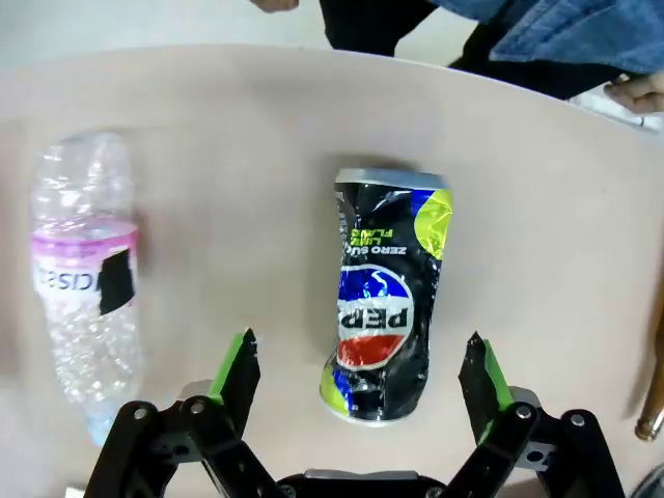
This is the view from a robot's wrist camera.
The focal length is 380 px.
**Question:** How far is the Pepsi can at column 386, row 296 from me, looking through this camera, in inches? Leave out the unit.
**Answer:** 6.0

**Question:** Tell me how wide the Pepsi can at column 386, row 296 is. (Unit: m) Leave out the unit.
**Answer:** 0.041

